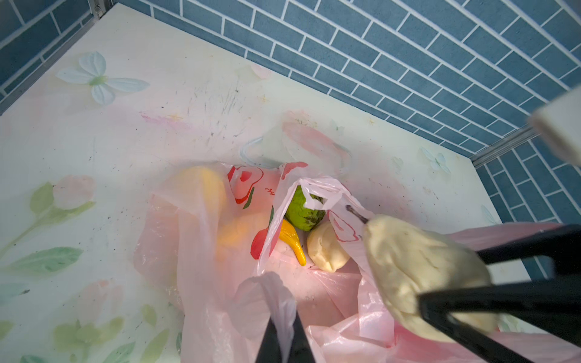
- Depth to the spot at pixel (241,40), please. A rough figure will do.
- 51cm
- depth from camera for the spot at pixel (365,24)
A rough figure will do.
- 47cm
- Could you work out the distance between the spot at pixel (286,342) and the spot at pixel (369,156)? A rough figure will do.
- 52cm
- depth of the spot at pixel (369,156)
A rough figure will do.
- 52cm
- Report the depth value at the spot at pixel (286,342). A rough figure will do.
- 7cm
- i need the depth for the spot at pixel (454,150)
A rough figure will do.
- 77cm
